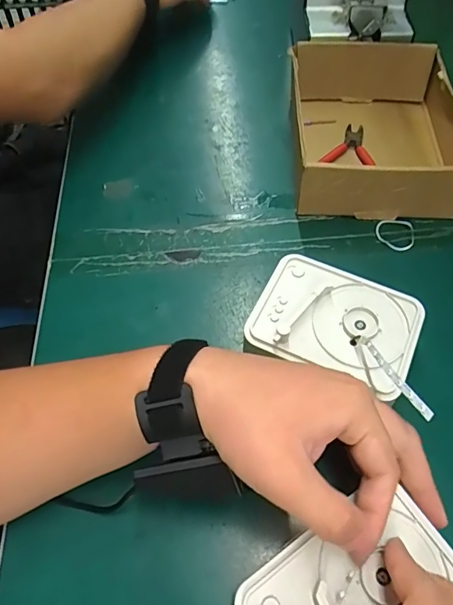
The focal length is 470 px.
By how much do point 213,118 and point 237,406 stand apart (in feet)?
1.325

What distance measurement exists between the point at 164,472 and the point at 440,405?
232 mm

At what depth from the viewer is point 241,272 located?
44.4 centimetres

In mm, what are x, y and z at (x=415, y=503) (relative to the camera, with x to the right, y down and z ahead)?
(120, 127, 298)

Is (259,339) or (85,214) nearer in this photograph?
(259,339)

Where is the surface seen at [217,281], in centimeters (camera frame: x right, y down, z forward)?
(-0.9, -2.0, 44.1)

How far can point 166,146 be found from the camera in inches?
20.97

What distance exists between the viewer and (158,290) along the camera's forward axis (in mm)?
437

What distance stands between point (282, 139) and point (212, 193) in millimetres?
130

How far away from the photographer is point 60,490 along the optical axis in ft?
1.045

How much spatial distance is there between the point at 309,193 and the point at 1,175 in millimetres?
423

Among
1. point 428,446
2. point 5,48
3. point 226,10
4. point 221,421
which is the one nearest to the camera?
point 221,421

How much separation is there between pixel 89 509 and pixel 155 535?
0.050 metres

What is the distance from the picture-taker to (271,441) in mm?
249

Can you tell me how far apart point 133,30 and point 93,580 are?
560mm

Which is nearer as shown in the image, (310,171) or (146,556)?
(146,556)

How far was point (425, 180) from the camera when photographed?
0.422 metres

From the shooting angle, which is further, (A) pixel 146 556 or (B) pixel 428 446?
(B) pixel 428 446

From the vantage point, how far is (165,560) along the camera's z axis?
32.3 centimetres

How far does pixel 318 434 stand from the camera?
25.9 cm

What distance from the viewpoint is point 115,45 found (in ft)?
1.753

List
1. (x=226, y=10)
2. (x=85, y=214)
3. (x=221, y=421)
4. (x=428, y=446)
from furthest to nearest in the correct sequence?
(x=226, y=10) → (x=85, y=214) → (x=428, y=446) → (x=221, y=421)

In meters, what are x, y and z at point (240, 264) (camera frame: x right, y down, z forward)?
(0.014, -0.037, 0.450)
